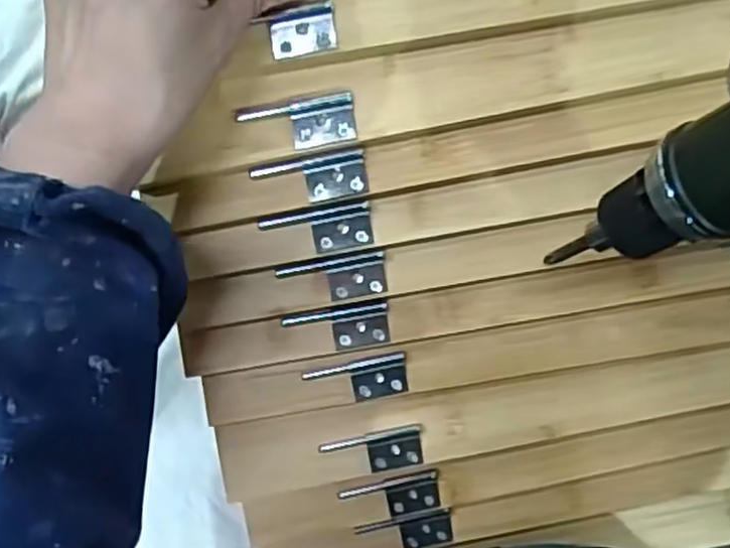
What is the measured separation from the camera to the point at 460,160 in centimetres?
38.2

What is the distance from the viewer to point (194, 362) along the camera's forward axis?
40.6cm

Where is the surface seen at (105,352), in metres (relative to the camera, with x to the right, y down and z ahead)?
(-0.104, 0.031, 0.296)

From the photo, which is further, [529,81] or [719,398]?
[719,398]

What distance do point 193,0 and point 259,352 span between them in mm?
192

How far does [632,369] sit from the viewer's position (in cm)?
43.6

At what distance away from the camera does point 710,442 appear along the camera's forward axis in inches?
17.87

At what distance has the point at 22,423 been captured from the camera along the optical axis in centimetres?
25.7

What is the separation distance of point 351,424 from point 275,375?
0.051m

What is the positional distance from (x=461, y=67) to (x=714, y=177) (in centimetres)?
16.4

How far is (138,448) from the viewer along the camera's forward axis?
331 millimetres

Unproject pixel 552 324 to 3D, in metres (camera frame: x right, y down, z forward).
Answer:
(0.103, 0.028, 0.416)

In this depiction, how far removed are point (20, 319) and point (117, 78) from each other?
0.096m

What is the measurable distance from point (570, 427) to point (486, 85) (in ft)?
0.665

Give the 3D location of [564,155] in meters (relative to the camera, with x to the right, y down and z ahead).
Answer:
(0.102, -0.061, 0.389)

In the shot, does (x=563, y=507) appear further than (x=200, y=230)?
Yes

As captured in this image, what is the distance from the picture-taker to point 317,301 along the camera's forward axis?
1.288 feet

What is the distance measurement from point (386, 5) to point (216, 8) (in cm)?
9.0

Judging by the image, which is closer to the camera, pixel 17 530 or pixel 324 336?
pixel 17 530

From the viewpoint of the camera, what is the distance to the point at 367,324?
0.404 m

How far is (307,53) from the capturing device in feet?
1.167

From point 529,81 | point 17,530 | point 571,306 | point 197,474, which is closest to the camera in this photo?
point 17,530

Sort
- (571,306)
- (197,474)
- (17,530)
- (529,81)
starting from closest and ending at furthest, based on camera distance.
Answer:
(17,530), (529,81), (571,306), (197,474)
